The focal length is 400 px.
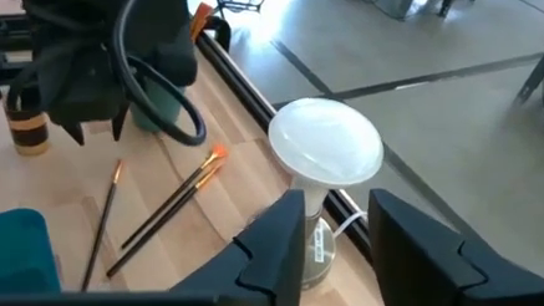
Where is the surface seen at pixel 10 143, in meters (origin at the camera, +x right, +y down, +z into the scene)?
(-0.292, -0.011, 0.478)

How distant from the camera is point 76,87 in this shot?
0.302 meters

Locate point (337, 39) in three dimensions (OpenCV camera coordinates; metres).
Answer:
(0.465, -0.797, 2.782)

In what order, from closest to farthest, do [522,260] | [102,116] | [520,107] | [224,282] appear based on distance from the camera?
[224,282] → [102,116] → [522,260] → [520,107]

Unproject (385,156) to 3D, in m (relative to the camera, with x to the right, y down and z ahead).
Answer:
(0.554, 0.014, 1.938)

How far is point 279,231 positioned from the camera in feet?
0.260

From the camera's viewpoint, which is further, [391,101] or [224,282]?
[391,101]

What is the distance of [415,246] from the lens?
0.072m

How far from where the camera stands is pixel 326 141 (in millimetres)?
311

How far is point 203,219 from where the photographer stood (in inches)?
17.57

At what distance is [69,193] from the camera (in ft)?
1.450

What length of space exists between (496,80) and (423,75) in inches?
24.06

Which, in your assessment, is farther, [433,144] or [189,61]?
[433,144]

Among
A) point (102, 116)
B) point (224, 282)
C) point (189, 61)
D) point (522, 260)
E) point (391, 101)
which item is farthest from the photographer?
point (391, 101)

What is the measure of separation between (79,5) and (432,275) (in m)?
0.311

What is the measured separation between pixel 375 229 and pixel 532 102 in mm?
3079

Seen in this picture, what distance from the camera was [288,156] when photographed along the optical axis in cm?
30.3

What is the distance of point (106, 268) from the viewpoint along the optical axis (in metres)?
0.389

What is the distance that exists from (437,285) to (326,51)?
2665 millimetres

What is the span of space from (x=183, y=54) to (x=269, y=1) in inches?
113.15

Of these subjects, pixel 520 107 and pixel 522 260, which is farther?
pixel 520 107

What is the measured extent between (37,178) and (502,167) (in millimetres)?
2149

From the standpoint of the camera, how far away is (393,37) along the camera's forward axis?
9.733 ft
